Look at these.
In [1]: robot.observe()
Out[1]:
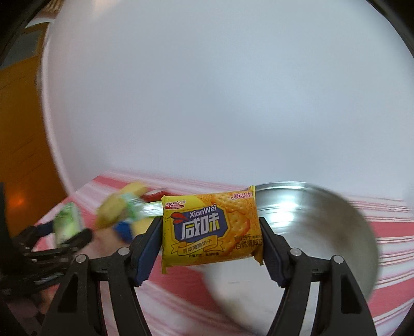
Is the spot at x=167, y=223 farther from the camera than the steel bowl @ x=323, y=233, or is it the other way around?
the steel bowl @ x=323, y=233

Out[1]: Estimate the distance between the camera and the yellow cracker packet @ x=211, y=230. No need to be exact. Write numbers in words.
nine centimetres

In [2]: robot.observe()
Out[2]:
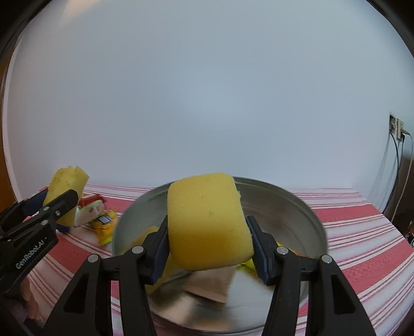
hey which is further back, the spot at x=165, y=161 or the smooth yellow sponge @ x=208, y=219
the spot at x=165, y=161

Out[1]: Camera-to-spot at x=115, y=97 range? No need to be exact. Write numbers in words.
forty centimetres

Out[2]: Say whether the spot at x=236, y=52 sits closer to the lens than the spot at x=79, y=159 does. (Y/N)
Y

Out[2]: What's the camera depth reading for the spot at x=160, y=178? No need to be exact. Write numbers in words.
forty-six centimetres

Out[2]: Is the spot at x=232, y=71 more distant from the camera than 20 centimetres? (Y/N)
Y

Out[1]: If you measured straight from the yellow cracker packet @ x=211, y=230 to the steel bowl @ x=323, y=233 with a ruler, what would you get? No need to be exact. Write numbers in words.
twenty-eight centimetres

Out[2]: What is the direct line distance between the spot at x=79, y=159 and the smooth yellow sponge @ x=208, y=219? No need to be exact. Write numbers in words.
sixty-one centimetres

